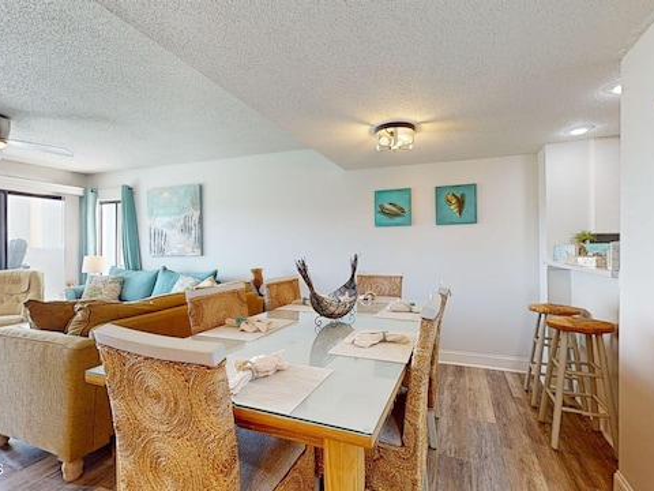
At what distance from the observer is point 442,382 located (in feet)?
9.52

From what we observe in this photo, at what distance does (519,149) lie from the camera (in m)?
2.95

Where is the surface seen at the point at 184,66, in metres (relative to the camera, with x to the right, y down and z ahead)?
(-0.94, -1.19, 2.13)

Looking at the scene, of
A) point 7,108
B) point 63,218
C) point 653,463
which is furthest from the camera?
point 63,218

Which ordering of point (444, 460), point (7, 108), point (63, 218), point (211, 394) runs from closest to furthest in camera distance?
point (211, 394), point (444, 460), point (7, 108), point (63, 218)

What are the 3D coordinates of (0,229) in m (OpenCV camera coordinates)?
(-4.55, -0.22, 4.56)

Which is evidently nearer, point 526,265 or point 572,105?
point 572,105

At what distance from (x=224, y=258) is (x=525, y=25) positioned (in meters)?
4.06

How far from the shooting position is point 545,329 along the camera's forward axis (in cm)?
258

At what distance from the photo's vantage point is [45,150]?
3133mm

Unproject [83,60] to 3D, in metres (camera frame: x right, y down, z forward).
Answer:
(-1.56, -1.19, 2.08)

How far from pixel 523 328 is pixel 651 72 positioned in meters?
2.48

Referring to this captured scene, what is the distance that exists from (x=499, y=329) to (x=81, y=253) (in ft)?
20.5

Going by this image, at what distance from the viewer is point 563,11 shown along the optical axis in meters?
1.21

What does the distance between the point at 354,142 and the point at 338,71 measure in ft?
3.62

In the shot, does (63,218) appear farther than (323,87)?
Yes

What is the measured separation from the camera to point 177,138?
11.8 feet

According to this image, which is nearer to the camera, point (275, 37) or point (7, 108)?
point (275, 37)

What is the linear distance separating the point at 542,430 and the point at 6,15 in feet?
13.0

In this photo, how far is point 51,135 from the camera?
3529 millimetres

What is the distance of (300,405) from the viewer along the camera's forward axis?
3.11 ft

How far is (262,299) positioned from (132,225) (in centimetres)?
310

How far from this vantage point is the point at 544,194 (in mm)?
2829
